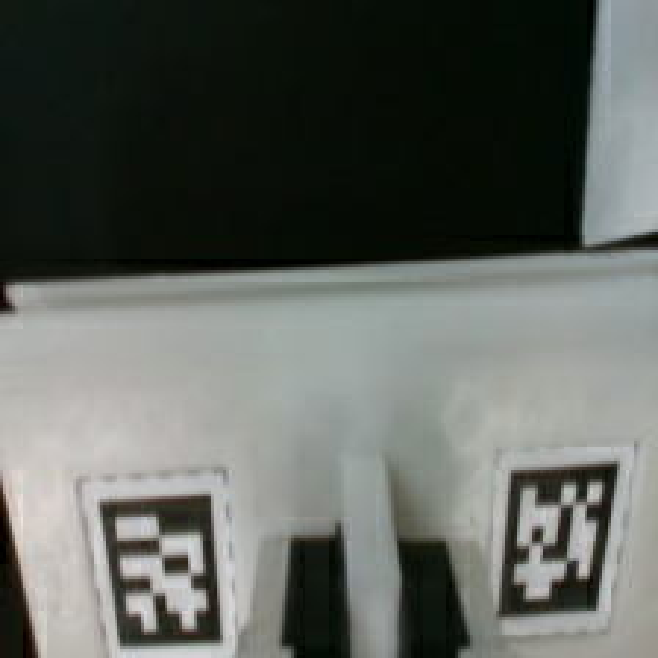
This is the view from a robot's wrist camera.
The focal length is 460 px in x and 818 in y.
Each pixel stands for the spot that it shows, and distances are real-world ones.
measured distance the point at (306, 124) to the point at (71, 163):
5.2 cm.
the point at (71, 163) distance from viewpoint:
10.3 cm.
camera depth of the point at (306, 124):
10.3 cm.
